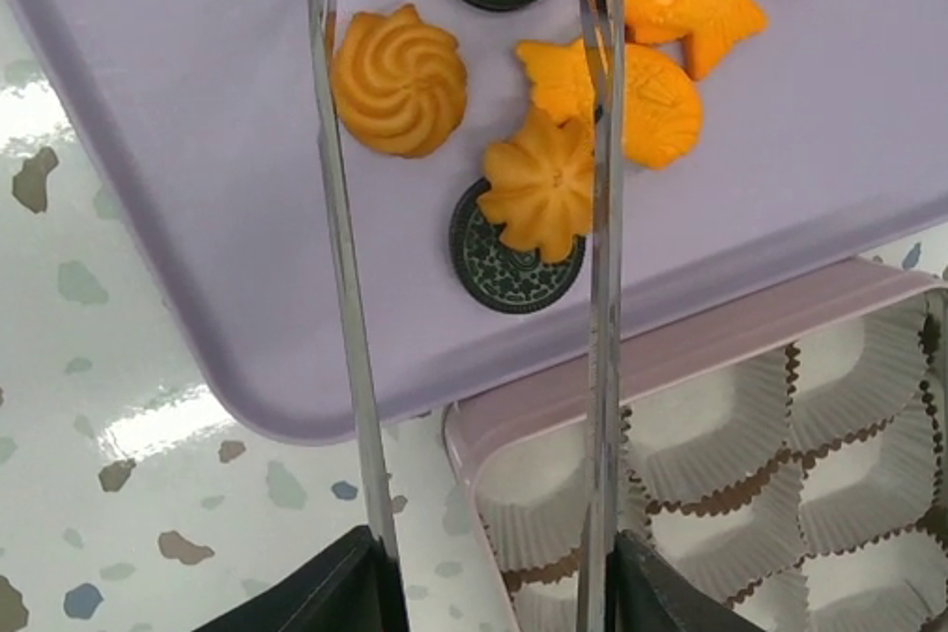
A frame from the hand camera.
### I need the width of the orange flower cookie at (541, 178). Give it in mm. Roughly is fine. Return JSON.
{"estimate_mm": 33}

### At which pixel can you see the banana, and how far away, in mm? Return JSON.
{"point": null, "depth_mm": null}

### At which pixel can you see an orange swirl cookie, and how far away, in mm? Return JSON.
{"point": [397, 81], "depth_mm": 209}

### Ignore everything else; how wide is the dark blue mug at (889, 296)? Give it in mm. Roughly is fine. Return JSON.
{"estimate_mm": null}

